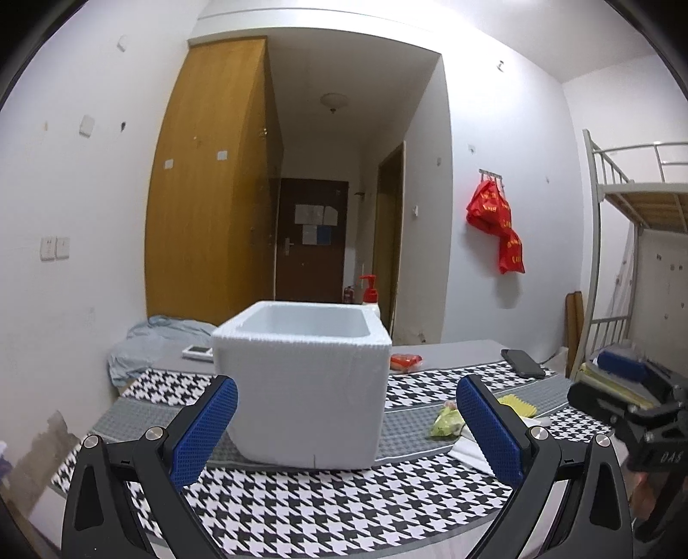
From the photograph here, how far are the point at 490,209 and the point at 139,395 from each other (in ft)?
5.571

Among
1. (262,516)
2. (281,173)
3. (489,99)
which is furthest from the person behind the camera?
(281,173)

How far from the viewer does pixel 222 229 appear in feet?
4.370

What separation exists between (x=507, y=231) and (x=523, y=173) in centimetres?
58.2

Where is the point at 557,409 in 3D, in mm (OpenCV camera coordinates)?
(392, 204, 343)

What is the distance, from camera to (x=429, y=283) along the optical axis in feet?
5.678

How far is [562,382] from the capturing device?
0.436 m

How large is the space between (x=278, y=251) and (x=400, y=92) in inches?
108.52

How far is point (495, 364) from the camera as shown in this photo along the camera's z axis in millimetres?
568

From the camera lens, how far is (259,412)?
24.2 centimetres

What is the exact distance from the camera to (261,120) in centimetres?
168.8

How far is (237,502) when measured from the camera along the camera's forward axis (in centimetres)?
19.3

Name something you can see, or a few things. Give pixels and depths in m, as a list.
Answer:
- white foam box [301, 387]: 0.237 m
- green bag [447, 422]: 0.319 m

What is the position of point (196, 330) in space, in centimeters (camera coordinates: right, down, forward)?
(-81.9, 17.2, 127.9)

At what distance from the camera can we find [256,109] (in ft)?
4.693

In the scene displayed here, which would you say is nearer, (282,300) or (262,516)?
(262,516)

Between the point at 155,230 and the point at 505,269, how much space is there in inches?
85.83

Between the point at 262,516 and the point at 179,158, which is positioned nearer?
the point at 262,516
